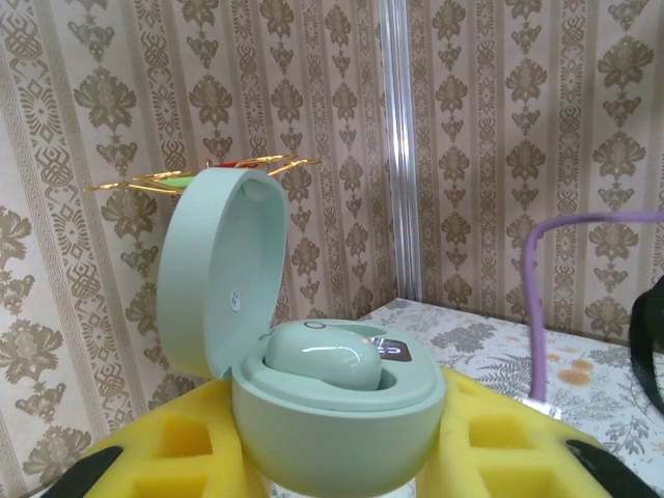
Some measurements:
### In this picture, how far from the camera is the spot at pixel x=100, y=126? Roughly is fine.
485 mm.

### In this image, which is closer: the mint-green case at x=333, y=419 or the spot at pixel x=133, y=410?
The mint-green case at x=333, y=419.

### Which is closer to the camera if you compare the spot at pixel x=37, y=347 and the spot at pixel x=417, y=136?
The spot at pixel x=37, y=347.

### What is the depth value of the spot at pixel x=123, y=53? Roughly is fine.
496 mm.

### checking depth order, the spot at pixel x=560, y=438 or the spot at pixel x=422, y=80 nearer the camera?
The spot at pixel x=560, y=438.

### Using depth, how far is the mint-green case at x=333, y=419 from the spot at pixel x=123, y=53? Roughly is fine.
578 mm.

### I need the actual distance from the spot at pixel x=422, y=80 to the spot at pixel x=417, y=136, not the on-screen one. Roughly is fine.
112 mm.

